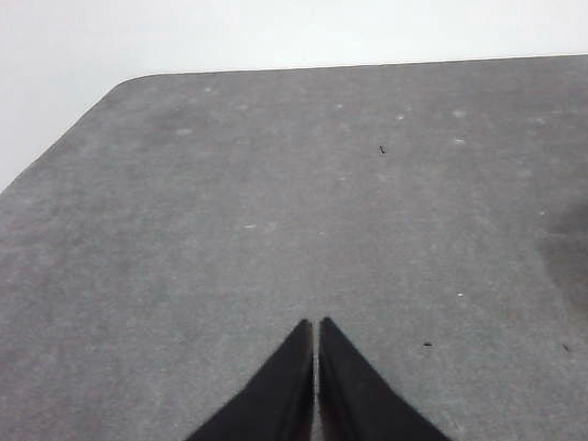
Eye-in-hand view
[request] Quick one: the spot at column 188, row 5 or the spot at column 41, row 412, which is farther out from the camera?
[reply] The spot at column 188, row 5.
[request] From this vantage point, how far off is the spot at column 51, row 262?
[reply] Around 35.8 cm.
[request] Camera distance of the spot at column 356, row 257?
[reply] Around 33.6 cm.
